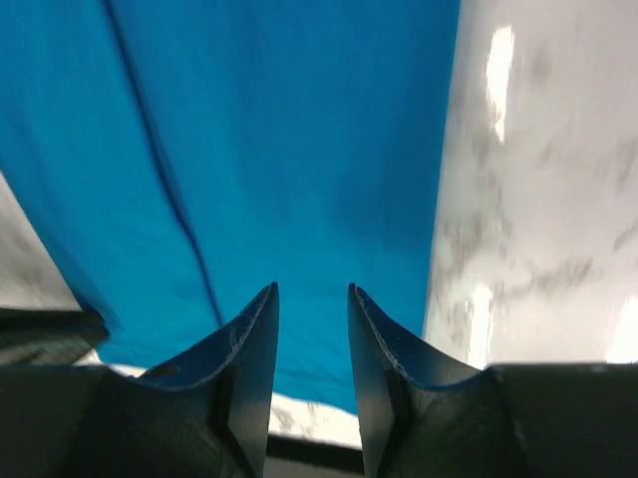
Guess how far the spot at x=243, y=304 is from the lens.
219 mm
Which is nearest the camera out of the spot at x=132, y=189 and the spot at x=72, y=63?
the spot at x=72, y=63
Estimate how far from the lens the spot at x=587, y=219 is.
144 mm
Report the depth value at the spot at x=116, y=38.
153 mm
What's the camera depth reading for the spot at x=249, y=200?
177 mm
